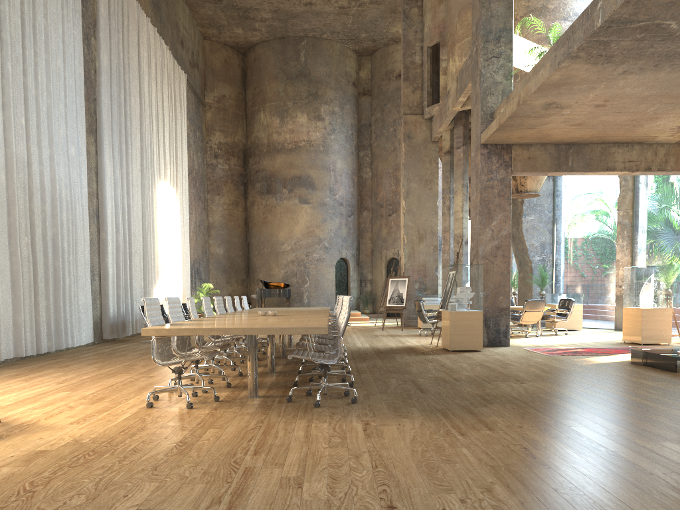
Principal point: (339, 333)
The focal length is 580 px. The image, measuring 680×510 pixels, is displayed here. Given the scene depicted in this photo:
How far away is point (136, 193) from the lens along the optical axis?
14919mm

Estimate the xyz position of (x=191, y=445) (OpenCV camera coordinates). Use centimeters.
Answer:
(-103, 78, 404)

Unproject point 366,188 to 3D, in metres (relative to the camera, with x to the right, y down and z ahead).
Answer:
(1.21, -6.55, 26.23)

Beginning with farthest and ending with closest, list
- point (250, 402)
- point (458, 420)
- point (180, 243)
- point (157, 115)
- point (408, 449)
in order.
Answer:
point (180, 243) → point (157, 115) → point (250, 402) → point (458, 420) → point (408, 449)

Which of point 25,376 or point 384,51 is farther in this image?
point 384,51

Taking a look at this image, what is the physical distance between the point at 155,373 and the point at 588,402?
5345 mm

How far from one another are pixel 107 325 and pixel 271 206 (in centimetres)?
1282

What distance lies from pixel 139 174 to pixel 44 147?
502 cm

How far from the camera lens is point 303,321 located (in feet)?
20.2

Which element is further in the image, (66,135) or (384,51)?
(384,51)

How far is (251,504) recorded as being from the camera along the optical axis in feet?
9.53

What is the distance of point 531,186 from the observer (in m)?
15.4

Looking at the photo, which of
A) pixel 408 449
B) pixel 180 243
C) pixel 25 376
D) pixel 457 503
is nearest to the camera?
pixel 457 503

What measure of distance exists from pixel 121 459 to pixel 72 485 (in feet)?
1.71

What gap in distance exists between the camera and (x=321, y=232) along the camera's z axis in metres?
24.5

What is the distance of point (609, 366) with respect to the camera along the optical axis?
813 cm

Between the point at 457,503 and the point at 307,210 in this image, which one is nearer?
the point at 457,503

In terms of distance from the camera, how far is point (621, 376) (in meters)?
7.17

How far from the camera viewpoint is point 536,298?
58.2ft

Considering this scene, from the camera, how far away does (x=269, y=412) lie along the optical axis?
519 centimetres

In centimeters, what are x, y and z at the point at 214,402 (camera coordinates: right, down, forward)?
(-122, 67, 570)

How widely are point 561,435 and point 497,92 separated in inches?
341

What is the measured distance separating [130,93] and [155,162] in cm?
239
